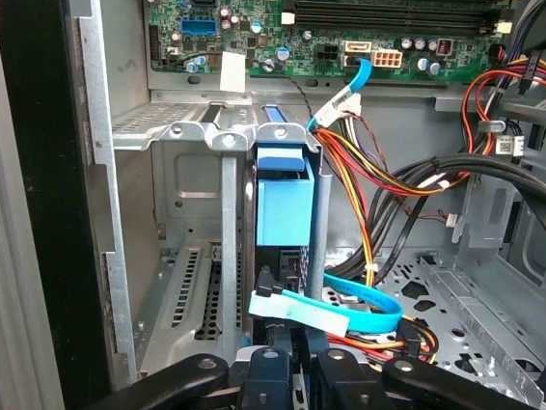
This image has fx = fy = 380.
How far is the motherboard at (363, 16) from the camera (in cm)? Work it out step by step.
True size ≈ 23.6 cm
Opposite edges: (146, 16), (511, 16)
Size in the image = 511 − 146 = 365 px
Depth = focal length × true size ÷ size in the image = 380 × 23.6 ÷ 365 = 24.6 cm
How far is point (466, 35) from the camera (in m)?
0.261
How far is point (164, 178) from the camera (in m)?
0.298
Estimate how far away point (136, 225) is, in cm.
23.6
